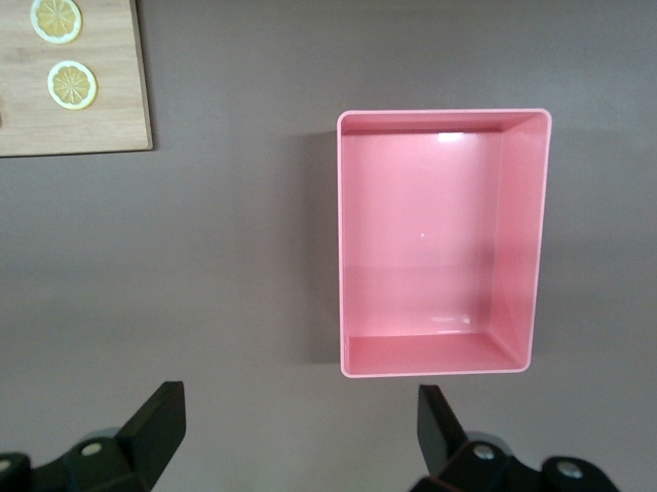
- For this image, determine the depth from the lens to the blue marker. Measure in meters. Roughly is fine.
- I can't see the blue marker here.
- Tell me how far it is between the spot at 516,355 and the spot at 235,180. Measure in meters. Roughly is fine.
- approx. 0.44 metres
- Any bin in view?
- yes
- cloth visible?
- no
